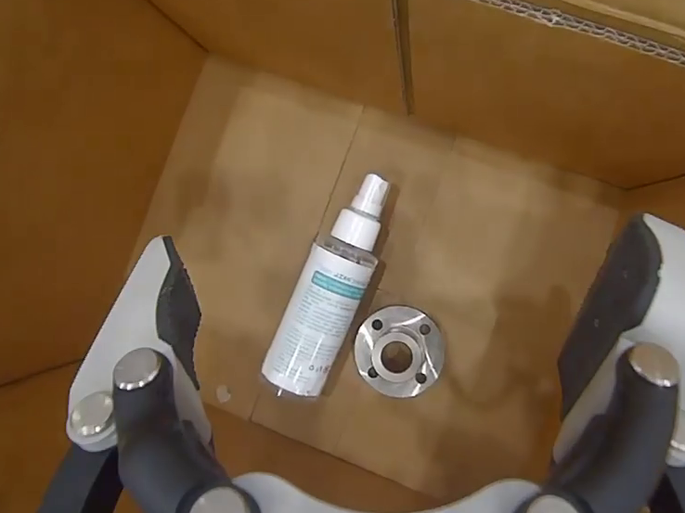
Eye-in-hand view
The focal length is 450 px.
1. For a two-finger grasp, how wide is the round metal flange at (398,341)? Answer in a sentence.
I'd estimate 5.3 centimetres.
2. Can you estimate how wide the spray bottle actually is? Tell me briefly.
The spray bottle: about 3.6 centimetres.
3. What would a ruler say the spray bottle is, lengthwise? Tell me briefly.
Best guess, 13.4 centimetres.
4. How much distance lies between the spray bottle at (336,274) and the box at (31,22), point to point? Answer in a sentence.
I'd say 17.3 centimetres.
